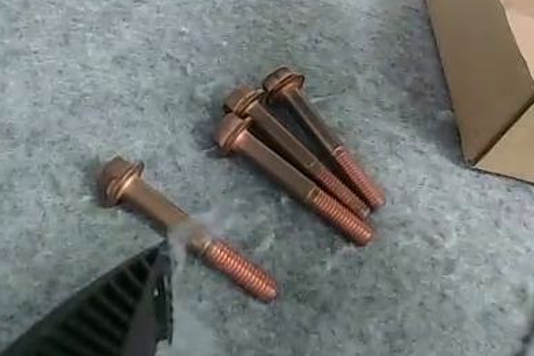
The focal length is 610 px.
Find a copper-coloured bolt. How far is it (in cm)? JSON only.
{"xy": [232, 137], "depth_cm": 24.8}
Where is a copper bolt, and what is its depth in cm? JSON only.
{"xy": [245, 100], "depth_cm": 26.2}
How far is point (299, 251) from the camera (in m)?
0.23
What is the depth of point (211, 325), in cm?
20.7
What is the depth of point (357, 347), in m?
0.21
